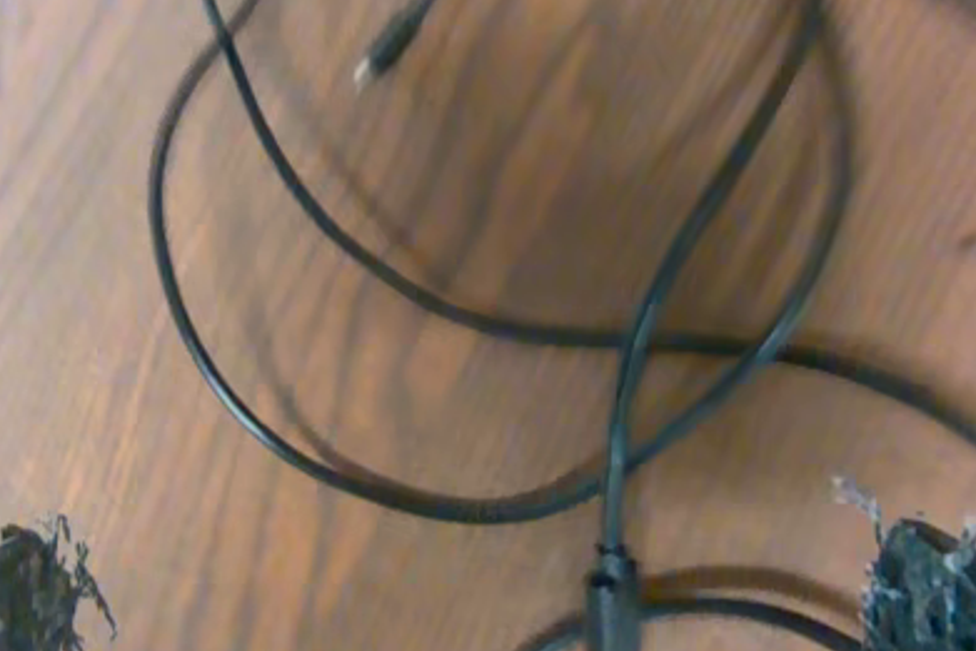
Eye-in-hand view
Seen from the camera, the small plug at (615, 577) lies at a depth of 0.20 metres.
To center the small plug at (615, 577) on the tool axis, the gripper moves 0.04 metres right and 0.07 metres down.
